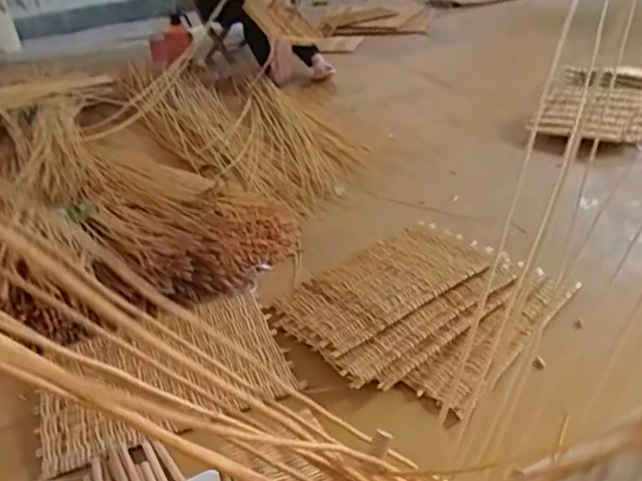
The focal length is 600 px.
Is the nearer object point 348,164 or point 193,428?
point 193,428

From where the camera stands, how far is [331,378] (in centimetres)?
126.4

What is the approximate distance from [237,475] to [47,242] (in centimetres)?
81.9

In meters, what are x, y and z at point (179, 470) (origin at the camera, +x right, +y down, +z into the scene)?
(-0.260, 0.424, 1.113)

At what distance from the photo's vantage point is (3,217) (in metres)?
1.68

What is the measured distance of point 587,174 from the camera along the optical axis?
1.96 m

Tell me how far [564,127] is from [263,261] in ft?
3.88

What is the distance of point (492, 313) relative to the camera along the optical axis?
135.1cm

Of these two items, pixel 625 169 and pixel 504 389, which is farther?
pixel 625 169

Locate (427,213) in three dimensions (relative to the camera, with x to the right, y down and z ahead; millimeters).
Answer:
(318, -81, 1798)

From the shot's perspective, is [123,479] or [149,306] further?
[149,306]

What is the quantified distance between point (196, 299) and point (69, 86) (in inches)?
59.05

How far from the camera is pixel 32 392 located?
49.55 inches

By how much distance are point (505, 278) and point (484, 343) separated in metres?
0.20

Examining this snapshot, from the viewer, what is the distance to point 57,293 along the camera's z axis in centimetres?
142.6

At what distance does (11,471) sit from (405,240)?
1.01m

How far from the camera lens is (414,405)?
47.69 inches

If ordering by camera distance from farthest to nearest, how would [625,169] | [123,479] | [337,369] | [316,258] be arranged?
[625,169] → [316,258] → [337,369] → [123,479]

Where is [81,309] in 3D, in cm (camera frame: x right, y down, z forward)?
(-55.8, 16.2, 141.2)

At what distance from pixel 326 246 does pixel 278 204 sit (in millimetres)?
205

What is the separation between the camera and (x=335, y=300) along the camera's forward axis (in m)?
1.41

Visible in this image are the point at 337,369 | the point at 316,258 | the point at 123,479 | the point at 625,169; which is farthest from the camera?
the point at 625,169

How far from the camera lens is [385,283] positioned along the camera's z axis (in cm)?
142.4
